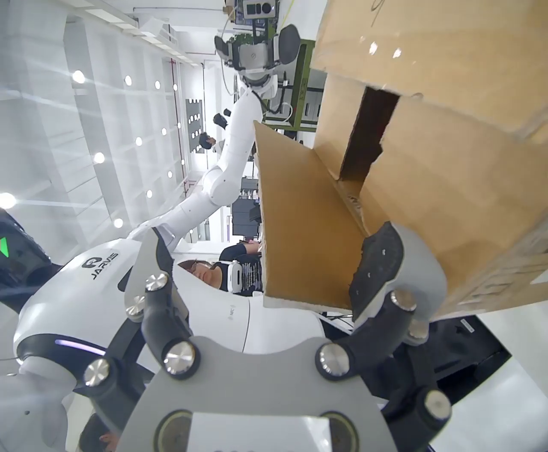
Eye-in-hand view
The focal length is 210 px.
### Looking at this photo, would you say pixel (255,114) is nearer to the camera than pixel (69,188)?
yes

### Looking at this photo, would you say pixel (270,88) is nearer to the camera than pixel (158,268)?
no

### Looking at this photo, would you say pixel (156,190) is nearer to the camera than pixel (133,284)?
no

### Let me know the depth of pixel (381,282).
Roughly 77 mm.

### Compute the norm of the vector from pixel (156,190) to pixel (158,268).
The distance is about 6845 mm.

